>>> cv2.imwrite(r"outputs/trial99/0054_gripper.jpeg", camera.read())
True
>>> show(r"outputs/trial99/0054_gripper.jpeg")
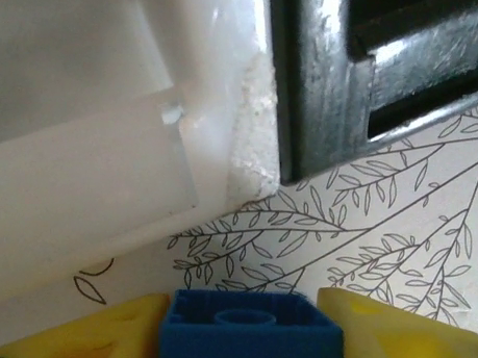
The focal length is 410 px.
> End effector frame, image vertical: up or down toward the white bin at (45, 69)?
Up
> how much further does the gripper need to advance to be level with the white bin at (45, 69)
2.6 cm
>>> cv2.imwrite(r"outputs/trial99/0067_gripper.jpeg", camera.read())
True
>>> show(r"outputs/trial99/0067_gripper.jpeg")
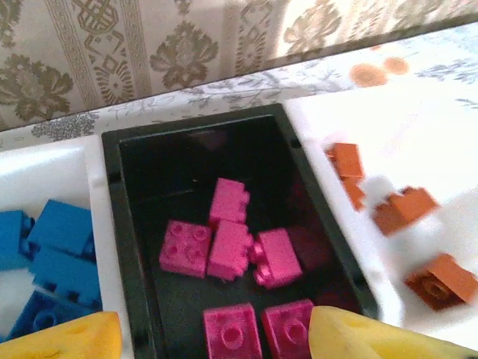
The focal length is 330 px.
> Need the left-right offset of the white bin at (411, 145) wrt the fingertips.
Right by 15.9 cm
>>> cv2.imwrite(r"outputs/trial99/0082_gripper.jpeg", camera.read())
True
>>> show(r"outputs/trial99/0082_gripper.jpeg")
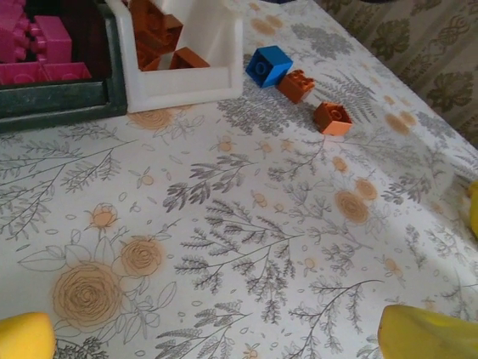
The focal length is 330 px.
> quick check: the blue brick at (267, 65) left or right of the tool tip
Right
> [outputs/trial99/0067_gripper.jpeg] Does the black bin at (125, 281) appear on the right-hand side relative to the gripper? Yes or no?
No
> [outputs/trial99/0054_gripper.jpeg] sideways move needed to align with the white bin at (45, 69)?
Left by 4.7 cm
